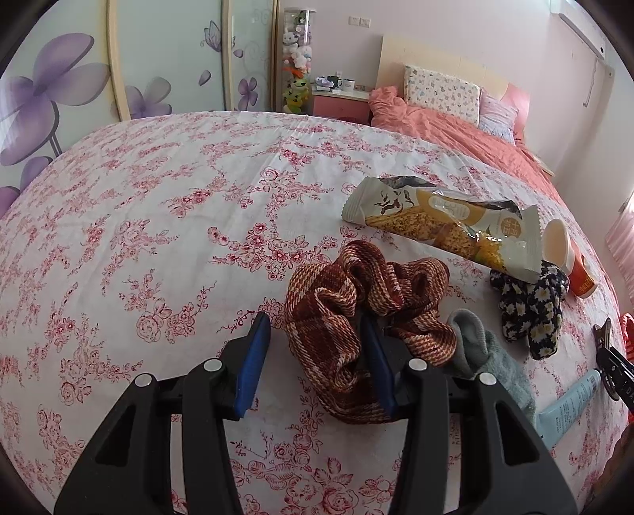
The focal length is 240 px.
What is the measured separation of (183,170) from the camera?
0.737ft

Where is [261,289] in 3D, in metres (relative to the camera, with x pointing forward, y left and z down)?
(0.143, 0.032, 0.018)

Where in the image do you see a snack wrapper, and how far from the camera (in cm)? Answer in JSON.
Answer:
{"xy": [444, 226], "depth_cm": 14.3}

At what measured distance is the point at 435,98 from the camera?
142.7 centimetres

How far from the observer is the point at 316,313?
0.10m

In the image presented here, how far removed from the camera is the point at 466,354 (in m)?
0.10

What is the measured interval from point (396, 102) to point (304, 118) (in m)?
1.47

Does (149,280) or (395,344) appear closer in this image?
(395,344)

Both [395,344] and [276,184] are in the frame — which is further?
[276,184]

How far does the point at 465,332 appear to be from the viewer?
107 millimetres

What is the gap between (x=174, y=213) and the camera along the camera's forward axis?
0.18 metres

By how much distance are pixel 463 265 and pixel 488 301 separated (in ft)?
0.12

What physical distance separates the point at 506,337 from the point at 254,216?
21.0 cm

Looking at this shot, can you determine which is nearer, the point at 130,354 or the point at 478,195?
the point at 130,354

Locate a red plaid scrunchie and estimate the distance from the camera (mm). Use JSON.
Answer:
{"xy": [323, 330], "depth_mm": 99}

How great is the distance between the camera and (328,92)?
1.54m

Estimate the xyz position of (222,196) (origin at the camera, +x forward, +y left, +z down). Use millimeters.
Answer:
(197, 82, -54)

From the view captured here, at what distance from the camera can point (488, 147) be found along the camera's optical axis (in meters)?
1.22

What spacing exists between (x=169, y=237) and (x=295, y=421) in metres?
0.15
